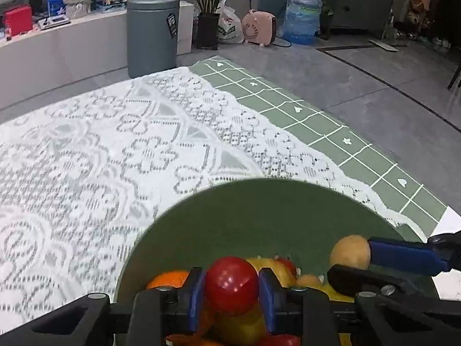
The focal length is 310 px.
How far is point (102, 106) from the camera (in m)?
0.423
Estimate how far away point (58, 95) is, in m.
1.244
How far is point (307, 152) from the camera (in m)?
0.394
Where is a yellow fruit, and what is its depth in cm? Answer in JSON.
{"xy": [351, 251], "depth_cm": 17.1}
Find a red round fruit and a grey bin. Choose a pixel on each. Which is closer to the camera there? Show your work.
Red round fruit: at (232, 281), depth ≈ 14.7 cm
Grey bin: at (153, 16), depth ≈ 116.6 cm
Depths: 14.7 < 116.6
Answer: red round fruit
